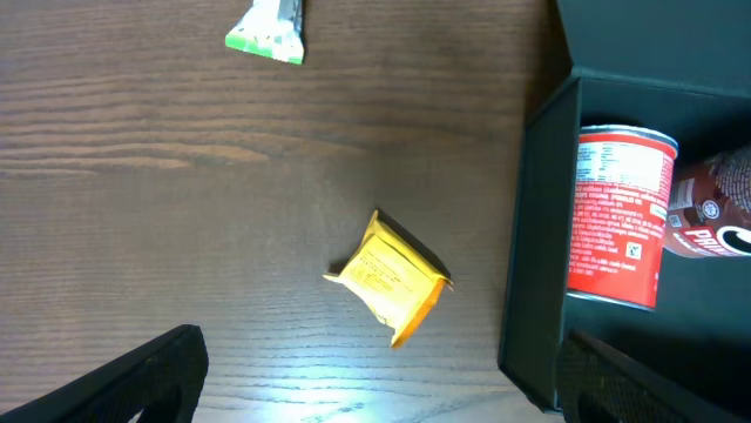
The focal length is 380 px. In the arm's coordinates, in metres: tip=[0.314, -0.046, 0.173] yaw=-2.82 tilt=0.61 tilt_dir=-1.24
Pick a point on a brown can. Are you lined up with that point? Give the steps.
Brown can: at (708, 230)
Going straight down, the gripper lands at: (378, 300)
Error right in the picture ≈ 0.194 m
Error up in the picture ≈ 0.043 m
Picture right, in the arm's axes = (cos(yaw), sin(yaw)) = (cos(-2.82), sin(-2.82)) = (-0.949, -0.316)
Picture up, in the arm's axes = (-sin(yaw), cos(yaw)) = (0.316, -0.949)
Move = error right · picture right + error up · picture up = 0.194 · (-0.949, -0.316) + 0.043 · (0.316, -0.949) = (-0.171, -0.102) m
Target = tip + move = (0.314, -0.046) + (-0.171, -0.102) = (0.143, -0.148) m
Distance to move = √((-0.171)² + (-0.102)²) = 0.199 m
Lined up (within 0.02 m)? 0.199 ≥ 0.02, so no
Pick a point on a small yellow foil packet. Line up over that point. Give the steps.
Small yellow foil packet: at (392, 277)
Going straight down, the gripper lands at: (378, 300)
Error right in the picture ≈ 0.009 m
Error up in the picture ≈ 0.015 m
Picture right, in the arm's axes = (cos(yaw), sin(yaw)) = (cos(-2.82), sin(-2.82)) = (-0.949, -0.316)
Picture up, in the arm's axes = (-sin(yaw), cos(yaw)) = (0.316, -0.949)
Move = error right · picture right + error up · picture up = 0.009 · (-0.949, -0.316) + 0.015 · (0.316, -0.949) = (-0.004, -0.017) m
Target = tip + move = (0.314, -0.046) + (-0.004, -0.017) = (0.310, -0.063) m
Distance to move = √((-0.004)² + (-0.017)²) = 0.017 m
Lined up before moving (within 0.02 m)? 0.017 < 0.02, so yes
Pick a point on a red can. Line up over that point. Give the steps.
Red can: at (627, 153)
Going straight down, the gripper lands at: (378, 300)
Error right in the picture ≈ 0.143 m
Error up in the picture ≈ 0.086 m
Picture right, in the arm's axes = (cos(yaw), sin(yaw)) = (cos(-2.82), sin(-2.82)) = (-0.949, -0.316)
Picture up, in the arm's axes = (-sin(yaw), cos(yaw)) = (0.316, -0.949)
Move = error right · picture right + error up · picture up = 0.143 · (-0.949, -0.316) + 0.086 · (0.316, -0.949) = (-0.109, -0.127) m
Target = tip + move = (0.314, -0.046) + (-0.109, -0.127) = (0.205, -0.173) m
Distance to move = √((-0.109)² + (-0.127)²) = 0.167 m
Lined up before moving (within 0.02 m)? 0.167 ≥ 0.02, so no
